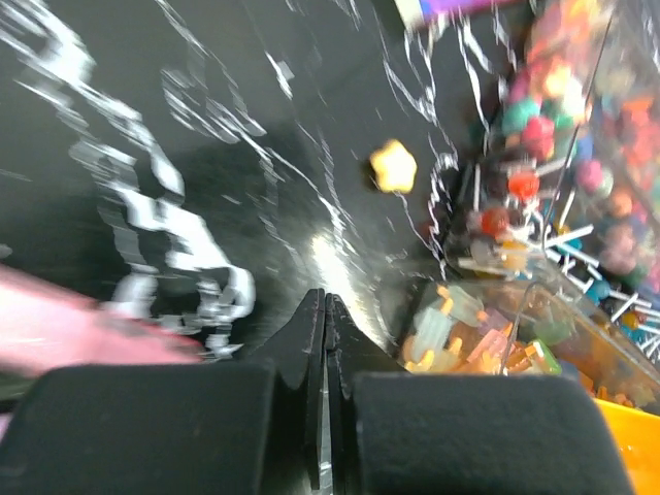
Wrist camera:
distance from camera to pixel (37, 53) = 13.3 centimeters.
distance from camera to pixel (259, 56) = 17.4 centimeters.
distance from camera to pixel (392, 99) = 21.2 centimeters.
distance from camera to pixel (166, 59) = 15.4 centimeters.
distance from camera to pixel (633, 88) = 31.5 centimeters.
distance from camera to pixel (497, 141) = 24.3 centimeters.
